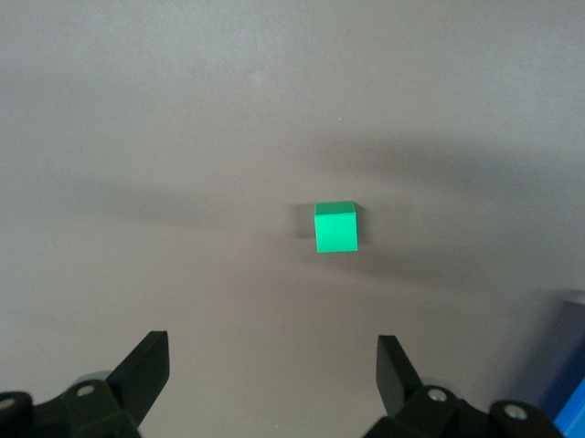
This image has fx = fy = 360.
- The surface at (144, 295): more than 20 centimetres from the lens or not? True or false?
- True.
- The surface at (356, 36): more than 10 centimetres from the lens or not? True or false?
- True.
- The surface at (498, 15): more than 10 centimetres from the lens or not? True or false?
- True.
- The surface at (279, 138): more than 68 centimetres from the lens or not? True or false?
- False.
